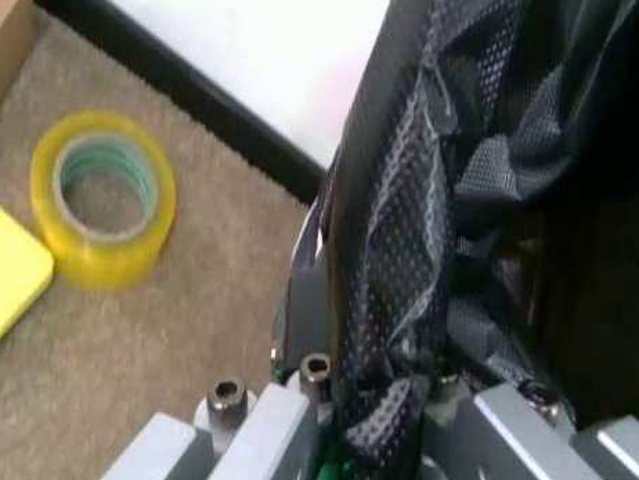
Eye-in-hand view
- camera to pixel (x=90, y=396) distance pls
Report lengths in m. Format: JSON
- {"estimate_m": 0.363}
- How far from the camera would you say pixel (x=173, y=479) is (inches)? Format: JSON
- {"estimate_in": 2.8}
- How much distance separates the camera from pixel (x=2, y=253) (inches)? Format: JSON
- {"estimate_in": 13.6}
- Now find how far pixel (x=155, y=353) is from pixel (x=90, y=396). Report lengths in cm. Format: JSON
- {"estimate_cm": 6.0}
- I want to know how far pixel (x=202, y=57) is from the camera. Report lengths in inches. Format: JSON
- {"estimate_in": 18.2}
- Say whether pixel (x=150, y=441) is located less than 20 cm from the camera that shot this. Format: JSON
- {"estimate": true}
